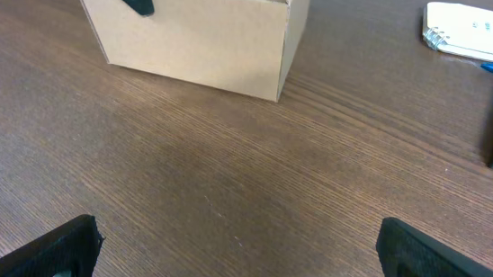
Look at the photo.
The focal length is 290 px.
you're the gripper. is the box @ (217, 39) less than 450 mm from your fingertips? Yes.
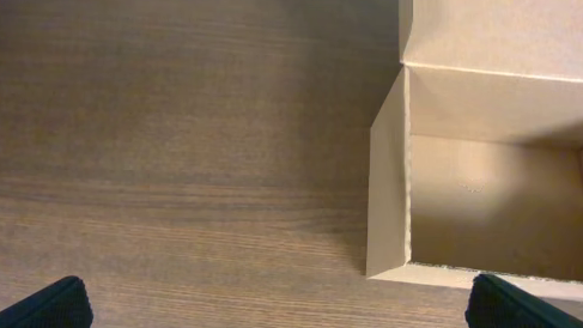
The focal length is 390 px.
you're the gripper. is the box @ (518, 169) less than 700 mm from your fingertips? Yes.
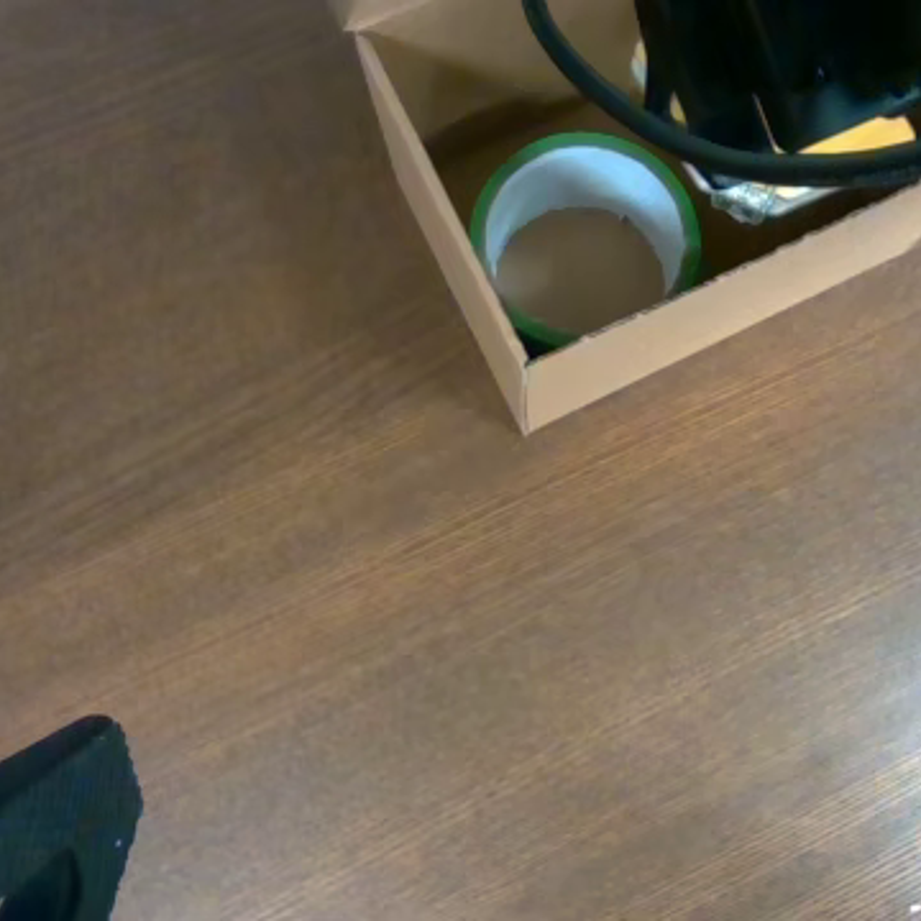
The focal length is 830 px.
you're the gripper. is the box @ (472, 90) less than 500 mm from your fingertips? Yes.
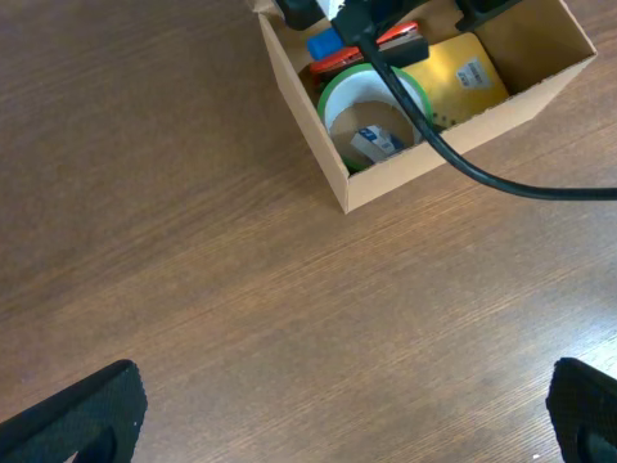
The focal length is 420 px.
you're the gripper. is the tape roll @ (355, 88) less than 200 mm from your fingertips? No.
